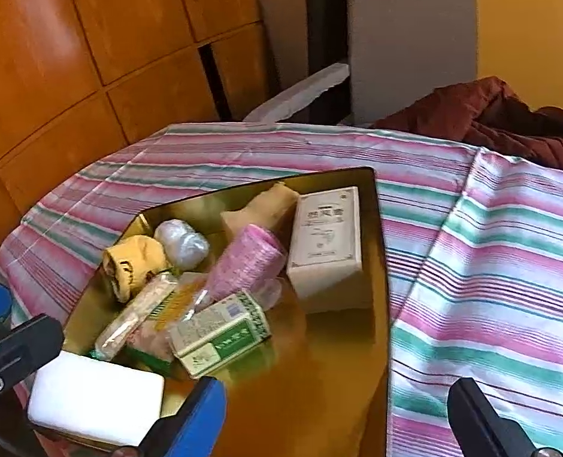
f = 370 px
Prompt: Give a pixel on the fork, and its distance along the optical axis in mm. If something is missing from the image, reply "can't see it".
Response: can't see it

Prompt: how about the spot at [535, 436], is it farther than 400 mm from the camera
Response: no

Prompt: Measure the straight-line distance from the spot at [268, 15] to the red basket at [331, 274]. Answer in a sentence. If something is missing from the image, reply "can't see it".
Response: can't see it

